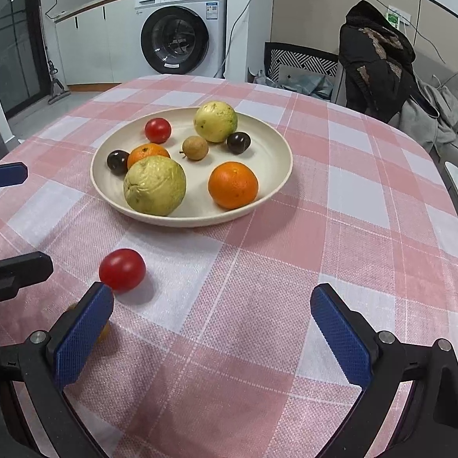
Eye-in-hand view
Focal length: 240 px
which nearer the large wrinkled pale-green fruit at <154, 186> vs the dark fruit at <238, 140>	The large wrinkled pale-green fruit.
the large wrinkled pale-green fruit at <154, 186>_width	1.8 inches.
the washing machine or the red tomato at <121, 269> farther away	The washing machine.
